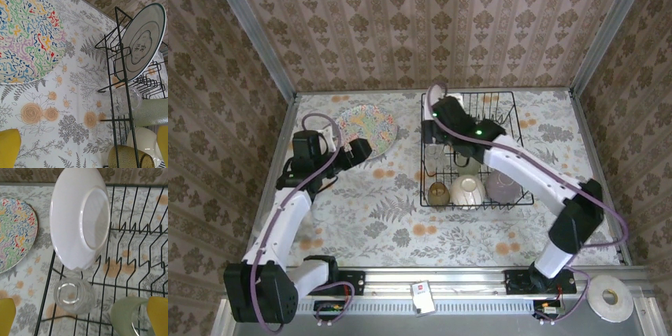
The forward distance from the fingertips along the gripper's pointing direction to the plain white round plate near 80,221 is 0.140 m.
